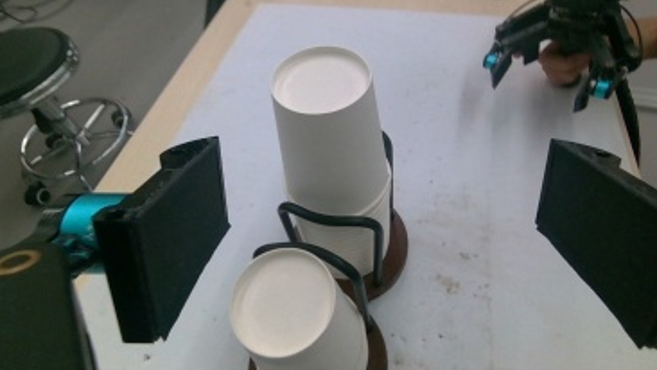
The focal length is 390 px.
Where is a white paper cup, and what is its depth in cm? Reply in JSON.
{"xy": [324, 96], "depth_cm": 20.7}
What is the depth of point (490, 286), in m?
0.33
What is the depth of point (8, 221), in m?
1.22
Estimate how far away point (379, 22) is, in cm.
57.9
